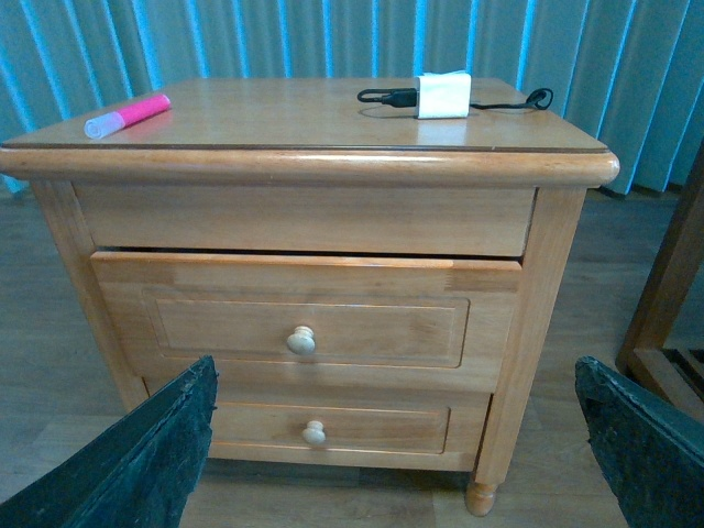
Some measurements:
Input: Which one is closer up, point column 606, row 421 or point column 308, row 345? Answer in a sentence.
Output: Looking at point column 606, row 421 and point column 308, row 345, the camera sits closer to point column 606, row 421.
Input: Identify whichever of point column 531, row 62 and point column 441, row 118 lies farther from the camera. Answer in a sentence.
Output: Between point column 531, row 62 and point column 441, row 118, the greater distance from the camera belongs to point column 531, row 62.
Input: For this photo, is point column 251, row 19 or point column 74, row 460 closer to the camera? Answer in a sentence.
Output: Of point column 251, row 19 and point column 74, row 460, the lower depth value goes to point column 74, row 460.
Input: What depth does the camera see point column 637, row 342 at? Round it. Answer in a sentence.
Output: Measured from the camera, point column 637, row 342 is 80 cm away.
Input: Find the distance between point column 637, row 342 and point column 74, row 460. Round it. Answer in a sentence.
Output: The segment joining point column 637, row 342 and point column 74, row 460 has a length of 93 cm.
